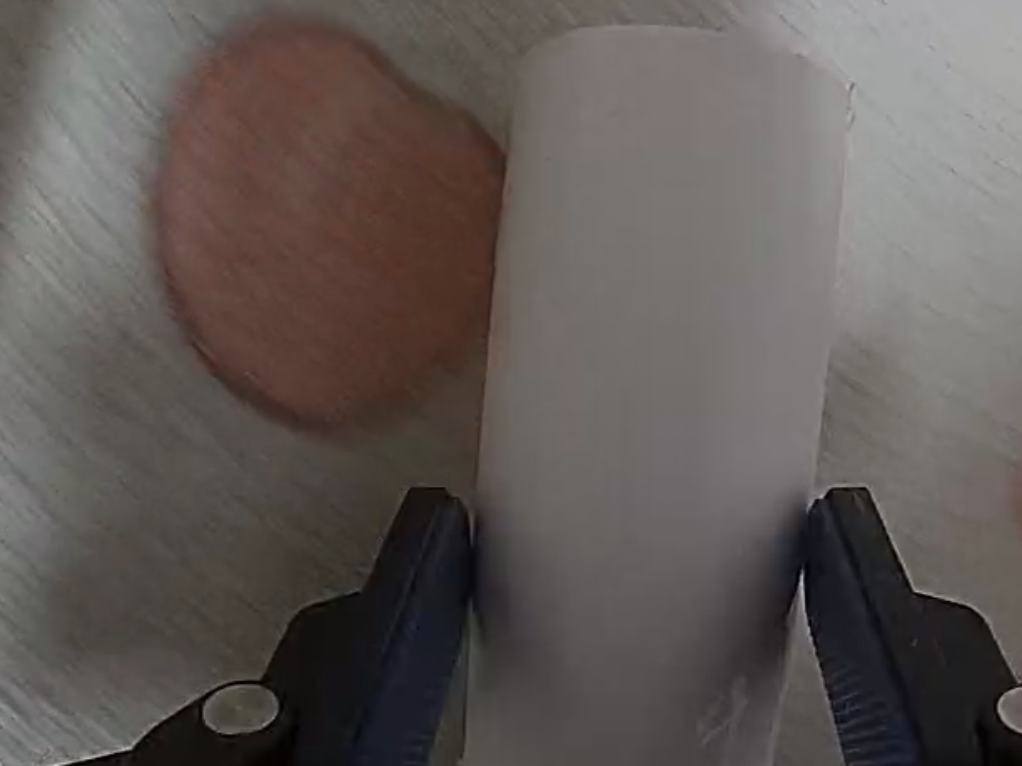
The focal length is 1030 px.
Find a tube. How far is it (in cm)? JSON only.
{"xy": [658, 414], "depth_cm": 11.3}
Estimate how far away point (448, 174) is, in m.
0.15
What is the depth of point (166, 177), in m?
0.12
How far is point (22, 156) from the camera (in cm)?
10.8
